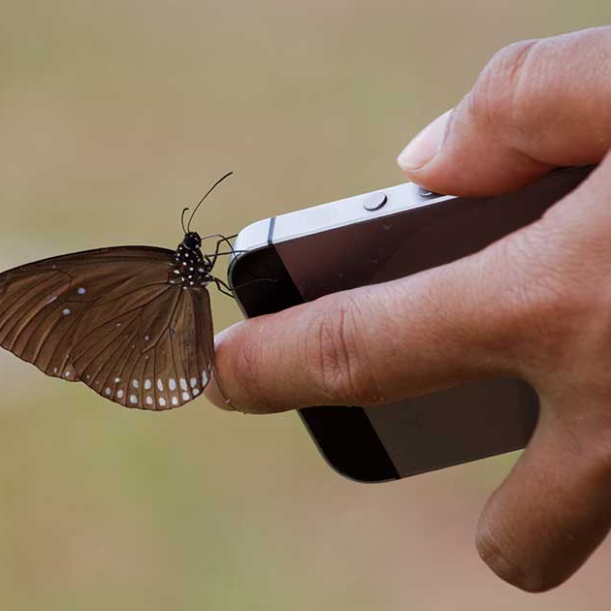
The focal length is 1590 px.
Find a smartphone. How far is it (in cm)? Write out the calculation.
Pixel: (386, 257)
Edges: (362, 194), (441, 466)
Size in the image = √((441 - 362)² + (466 - 194)²) = 283 px
True size ≈ 5.8 cm
Distance = focal length · true size / size in the image = 1590 · 5.8 / 283 = 32.6 cm
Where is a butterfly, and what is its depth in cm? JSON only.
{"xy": [112, 316], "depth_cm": 33.9}
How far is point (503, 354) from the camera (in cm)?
28.8
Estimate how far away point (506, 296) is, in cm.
28.2
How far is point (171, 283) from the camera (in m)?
0.34
